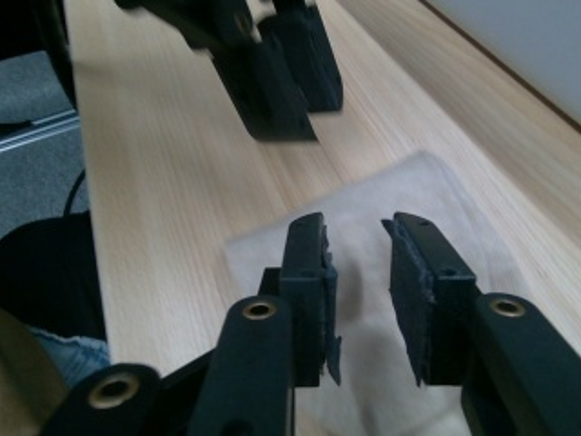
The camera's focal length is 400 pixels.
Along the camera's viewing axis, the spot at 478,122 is 18.7 cm out.
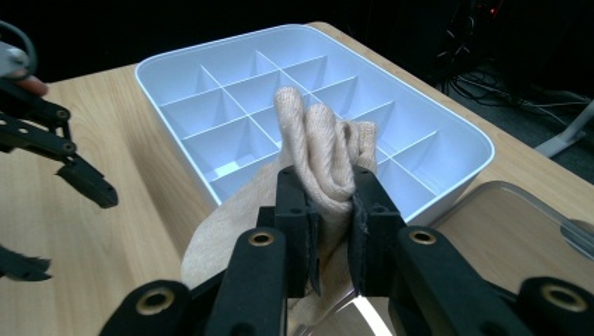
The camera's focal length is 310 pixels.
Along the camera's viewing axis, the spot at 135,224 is 28.6 cm out.
